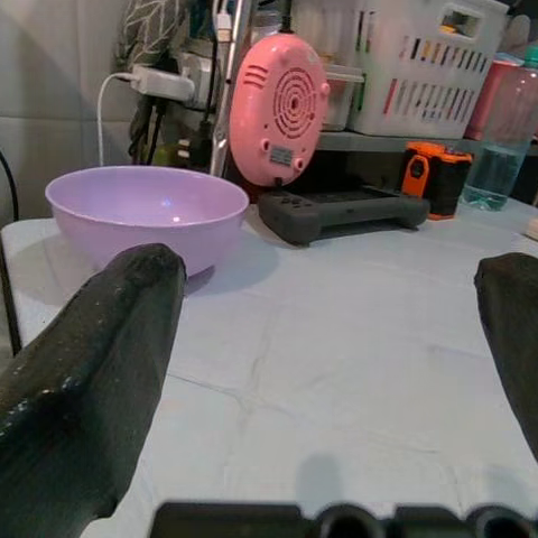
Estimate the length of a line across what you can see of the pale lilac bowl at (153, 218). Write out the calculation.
True span ≈ 12.6 cm
Opposite edges: (52, 213), (240, 224)
Span in the image = √((240 − 52)² + (224 − 213)²) = 188 px
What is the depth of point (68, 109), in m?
0.760
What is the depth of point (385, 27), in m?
0.567
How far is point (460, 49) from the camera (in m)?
0.626
